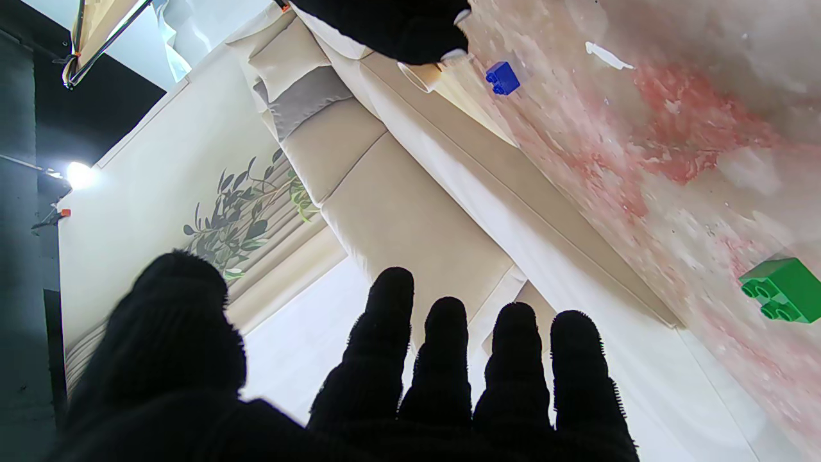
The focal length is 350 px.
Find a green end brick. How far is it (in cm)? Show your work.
Position in the image: (779, 283)
Endpoints: (779, 260), (779, 319)
Span in the image = 319 - 260 = 59 px
True span ~ 3.5 cm
Depth = focal length * true span / span in the image = 350 * 3.5 / 59 = 20.8 cm
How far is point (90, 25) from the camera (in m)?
1.265
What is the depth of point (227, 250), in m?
0.717
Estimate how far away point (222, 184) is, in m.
0.780
